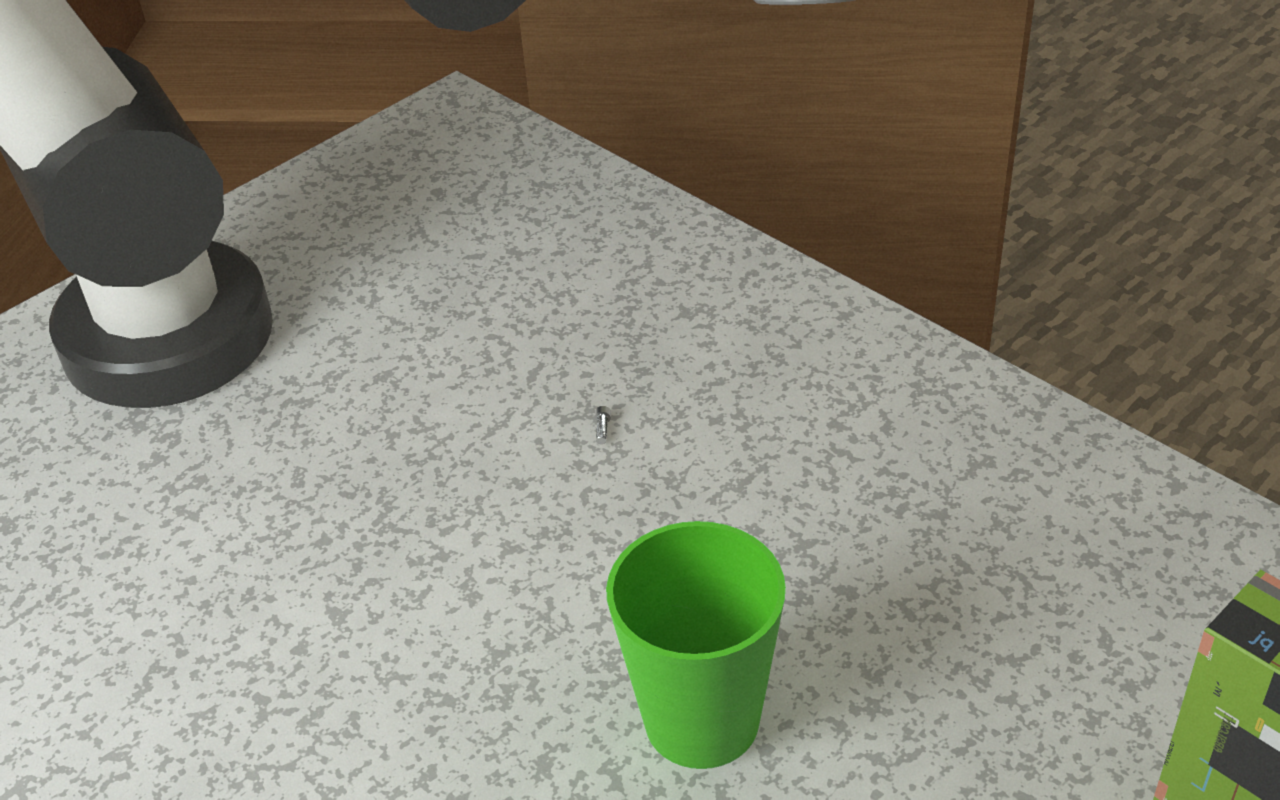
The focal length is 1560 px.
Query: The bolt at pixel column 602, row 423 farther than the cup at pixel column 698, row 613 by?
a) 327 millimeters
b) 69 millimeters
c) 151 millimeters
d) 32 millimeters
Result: c) 151 millimeters
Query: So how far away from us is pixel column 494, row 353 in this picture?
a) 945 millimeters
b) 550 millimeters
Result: a) 945 millimeters
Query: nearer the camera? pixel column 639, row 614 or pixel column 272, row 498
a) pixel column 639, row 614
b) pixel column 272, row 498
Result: a) pixel column 639, row 614
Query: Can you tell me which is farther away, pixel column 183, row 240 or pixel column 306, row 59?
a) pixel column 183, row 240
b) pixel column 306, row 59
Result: b) pixel column 306, row 59
